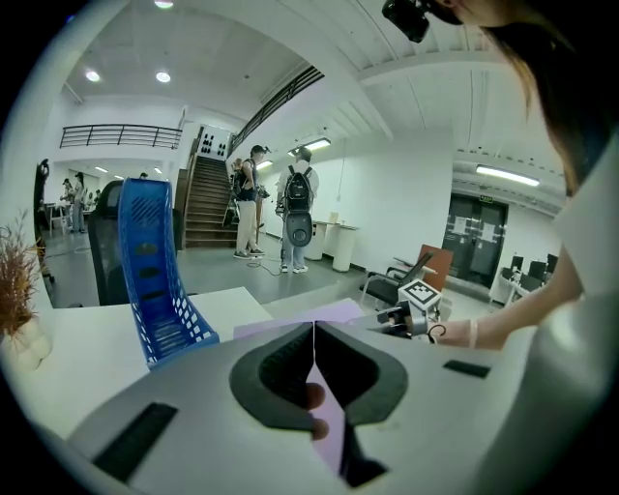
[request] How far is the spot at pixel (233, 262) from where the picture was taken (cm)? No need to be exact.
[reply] 194 centimetres.
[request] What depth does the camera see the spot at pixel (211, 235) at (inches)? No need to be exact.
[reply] 98 inches.
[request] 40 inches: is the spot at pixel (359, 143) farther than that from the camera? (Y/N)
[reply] Y.
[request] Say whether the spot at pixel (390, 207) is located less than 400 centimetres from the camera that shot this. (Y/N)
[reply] Y.
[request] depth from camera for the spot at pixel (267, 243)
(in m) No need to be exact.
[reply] 3.63 metres.
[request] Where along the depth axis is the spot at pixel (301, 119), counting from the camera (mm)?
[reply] 2061 millimetres.
